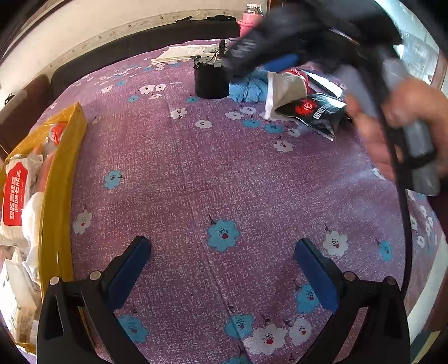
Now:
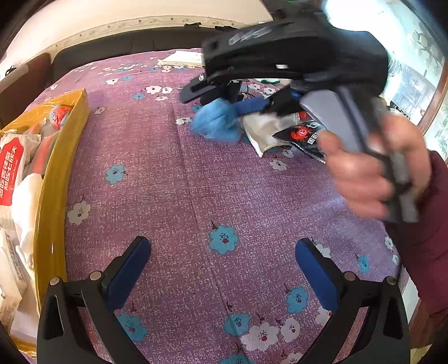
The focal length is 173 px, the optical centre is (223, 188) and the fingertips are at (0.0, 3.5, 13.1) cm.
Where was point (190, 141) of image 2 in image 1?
[186, 135]
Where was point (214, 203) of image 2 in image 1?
[212, 197]
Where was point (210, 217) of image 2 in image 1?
[208, 211]
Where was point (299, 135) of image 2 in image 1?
[304, 109]
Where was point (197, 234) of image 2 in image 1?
[194, 232]
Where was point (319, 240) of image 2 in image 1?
[335, 226]
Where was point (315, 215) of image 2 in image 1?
[328, 198]
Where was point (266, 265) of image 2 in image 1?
[272, 260]
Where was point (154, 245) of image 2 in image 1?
[152, 245]
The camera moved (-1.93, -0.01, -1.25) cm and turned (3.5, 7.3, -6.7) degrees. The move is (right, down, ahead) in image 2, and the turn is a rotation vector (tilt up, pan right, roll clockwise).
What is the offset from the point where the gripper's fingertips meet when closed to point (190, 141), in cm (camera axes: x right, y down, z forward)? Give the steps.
Match in image 1: (186, 135)
Lens distortion: small
With the camera's turn undone = (186, 135) rotated by (-3.5, -7.3, 6.7) degrees = (169, 139)
Shift in x = 169 - 190 = -21 px
Pixels from centre = 169 - 223 = -54 px
Depth = (focal length × move right - pixels from centre × move ahead) / shift = (173 × (-1.93) - (-54) × (-1.25)) / (-21) = (-333.89 - 67.5) / (-21) = -401.39 / (-21) = 19.1 cm
Right of the camera = (x - centre x) × depth / focal length = (190 - 223) × 19.1 / 173 = -3.6 cm
Down from the camera = (y - centre y) × depth / focal length = (141 - 188) × 19.1 / 173 = -5.2 cm
From the fingertips = (right, down, depth) - fingertips = (-3.6, -5.2, 19.1) - (0.0, 3.5, 13.1) = (-3.6, -8.7, 6.0) cm
Between the fingers? no
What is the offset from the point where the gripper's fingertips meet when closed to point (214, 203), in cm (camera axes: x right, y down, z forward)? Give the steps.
Match in image 1: (212, 197)
Lens distortion: small
With the camera's turn undone = (212, 197) rotated by (-3.5, -7.3, 6.7) degrees = (188, 205)
Shift in x = 188 - 214 = -26 px
Pixels from centre = 188 - 223 = -35 px
Depth = (focal length × move right - pixels from centre × move ahead) / shift = (173 × (-1.93) - (-35) × (-1.25)) / (-26) = (-333.89 - 43.75) / (-26) = -377.64 / (-26) = 14.5 cm
Right of the camera = (x - centre x) × depth / focal length = (214 - 223) × 14.5 / 173 = -0.8 cm
Down from the camera = (y - centre y) × depth / focal length = (203 - 188) × 14.5 / 173 = 1.3 cm
From the fingertips = (right, down, depth) - fingertips = (-0.8, 1.3, 14.5) - (0.0, 3.5, 13.1) = (-0.8, -2.2, 1.4) cm
Between the fingers? no
